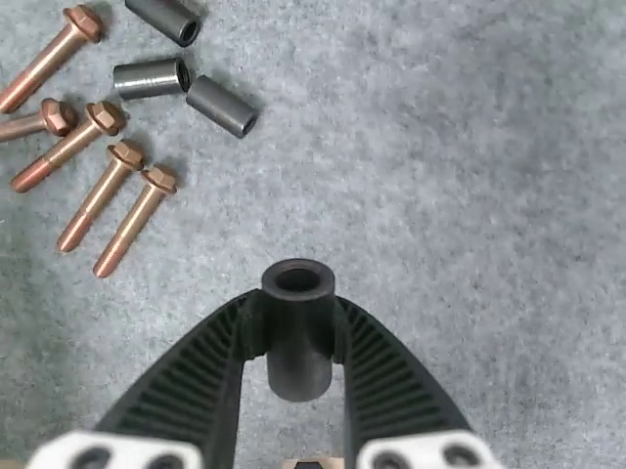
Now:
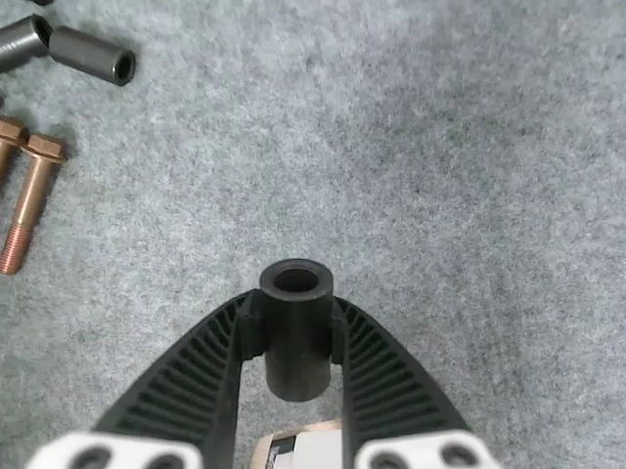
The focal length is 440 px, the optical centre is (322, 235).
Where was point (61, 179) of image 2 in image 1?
[165, 203]
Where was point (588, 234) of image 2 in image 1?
[609, 356]
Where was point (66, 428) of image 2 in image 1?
hidden
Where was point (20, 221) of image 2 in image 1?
[123, 235]
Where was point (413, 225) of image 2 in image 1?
[465, 314]
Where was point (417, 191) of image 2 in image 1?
[476, 287]
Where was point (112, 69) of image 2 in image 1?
[241, 127]
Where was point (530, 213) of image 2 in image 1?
[567, 328]
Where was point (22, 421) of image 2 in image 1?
[80, 402]
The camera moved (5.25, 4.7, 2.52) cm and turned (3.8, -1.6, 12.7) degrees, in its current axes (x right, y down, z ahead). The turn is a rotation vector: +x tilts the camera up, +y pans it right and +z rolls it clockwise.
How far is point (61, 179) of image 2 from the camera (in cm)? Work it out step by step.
Match in image 1: (165, 203)
Lens distortion: small
Without the rotation = (165, 203) rotated by (-3.8, 1.6, -12.7) degrees = (179, 266)
Shift in x = 179 - 61 = 118 px
Pixels from centre = 179 - 322 = -143 px
Depth = (focal length × move right - pixels from centre × move ahead) / shift = (440 × 5.25 - (-143) × 2.52) / 118 = (2310 - (-360.36)) / 118 = 2670.36 / 118 = 22.6 cm
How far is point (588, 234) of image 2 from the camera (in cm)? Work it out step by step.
Match in image 1: (609, 356)
Lens distortion: small
Without the rotation = (609, 356) rotated by (-3.8, 1.6, -12.7) degrees = (655, 320)
Shift in y = 320 - 234 = 86 px
Pixels from centre = 320 - 235 = 85 px
Depth = (focal length × move down - pixels from centre × move ahead) / shift = (440 × 4.7 - 85 × 2.52) / 86 = (2068 - 214.2) / 86 = 1853.8 / 86 = 21.6 cm
